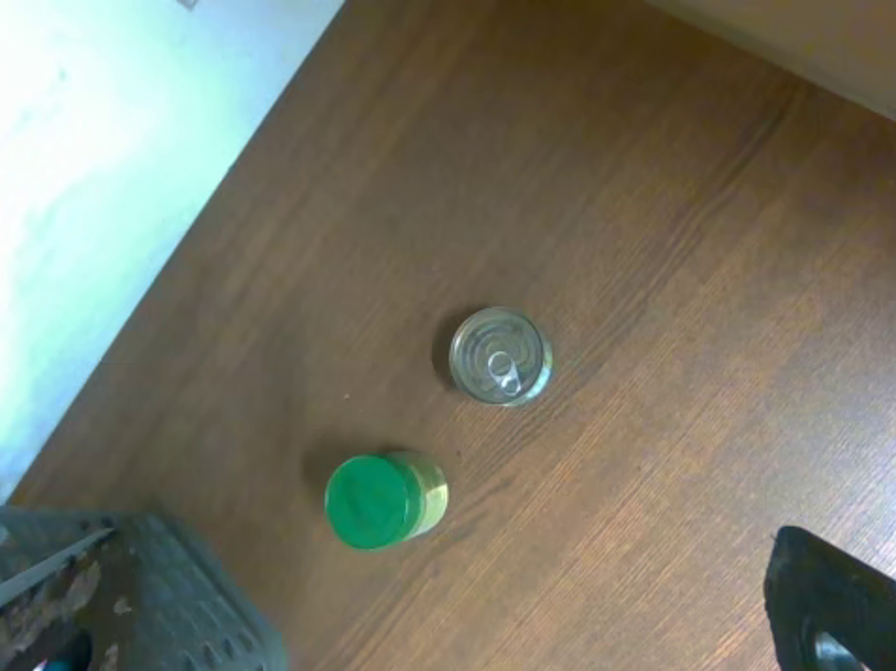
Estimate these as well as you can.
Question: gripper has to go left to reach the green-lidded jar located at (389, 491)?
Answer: Yes

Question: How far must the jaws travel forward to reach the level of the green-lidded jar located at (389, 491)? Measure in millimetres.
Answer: 267

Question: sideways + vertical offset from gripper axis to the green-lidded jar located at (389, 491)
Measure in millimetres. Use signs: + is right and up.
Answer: [-48, -202]

